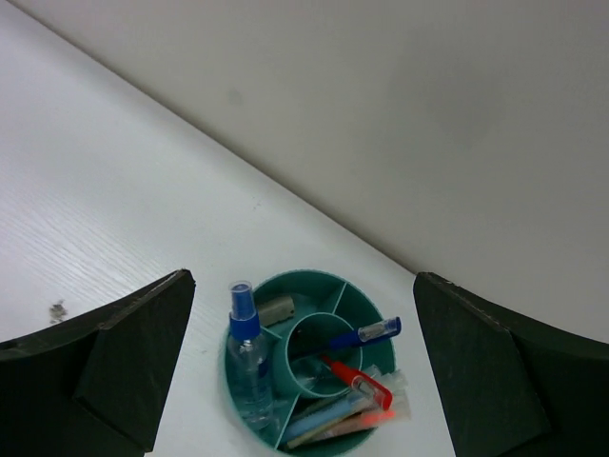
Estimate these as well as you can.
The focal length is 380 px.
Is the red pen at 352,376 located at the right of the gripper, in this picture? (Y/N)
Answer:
Y
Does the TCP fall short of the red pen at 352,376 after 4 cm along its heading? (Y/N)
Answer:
N
